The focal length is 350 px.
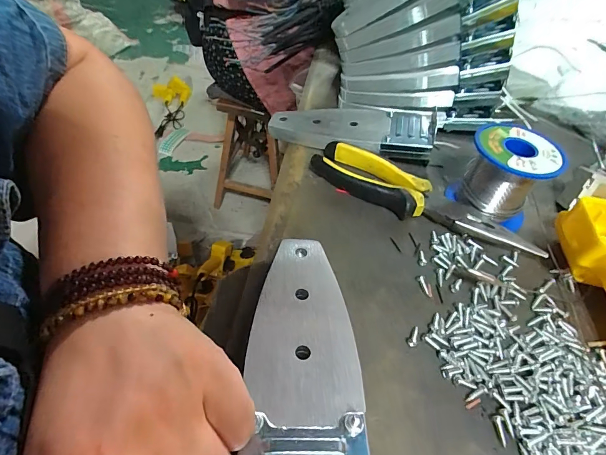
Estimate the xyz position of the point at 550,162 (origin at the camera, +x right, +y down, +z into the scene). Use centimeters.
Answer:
(18.1, -4.7, 25.8)

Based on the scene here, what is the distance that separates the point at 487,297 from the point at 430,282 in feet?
0.125

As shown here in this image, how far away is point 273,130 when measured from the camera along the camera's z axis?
0.356 meters

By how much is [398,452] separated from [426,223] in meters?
0.170

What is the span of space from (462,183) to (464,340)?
149 millimetres

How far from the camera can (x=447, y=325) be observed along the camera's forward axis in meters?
0.227

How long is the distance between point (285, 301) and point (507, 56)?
12.54 inches

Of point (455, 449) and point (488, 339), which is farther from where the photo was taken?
point (488, 339)

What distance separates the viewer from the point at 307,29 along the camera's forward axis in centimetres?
53.3

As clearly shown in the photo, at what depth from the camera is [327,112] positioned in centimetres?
36.8

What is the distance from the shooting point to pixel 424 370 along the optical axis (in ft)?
0.687

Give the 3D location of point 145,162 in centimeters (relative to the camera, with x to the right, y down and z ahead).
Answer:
(-10.4, -4.3, 23.1)

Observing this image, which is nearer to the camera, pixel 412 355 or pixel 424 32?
pixel 412 355

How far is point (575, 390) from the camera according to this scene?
20.6 centimetres

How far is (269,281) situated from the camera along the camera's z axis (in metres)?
0.220

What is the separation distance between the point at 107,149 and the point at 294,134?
17.5 cm

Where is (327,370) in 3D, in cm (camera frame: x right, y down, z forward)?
(1.3, 7.4, 18.1)

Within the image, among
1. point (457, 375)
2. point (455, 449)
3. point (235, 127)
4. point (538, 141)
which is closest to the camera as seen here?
point (455, 449)

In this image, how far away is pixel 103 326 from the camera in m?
0.156

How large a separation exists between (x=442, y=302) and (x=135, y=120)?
0.250 metres

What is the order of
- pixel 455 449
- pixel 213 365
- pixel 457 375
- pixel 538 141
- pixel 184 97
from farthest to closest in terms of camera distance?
pixel 184 97, pixel 538 141, pixel 457 375, pixel 455 449, pixel 213 365

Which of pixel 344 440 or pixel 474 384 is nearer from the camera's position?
pixel 344 440

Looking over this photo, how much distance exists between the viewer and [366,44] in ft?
1.148
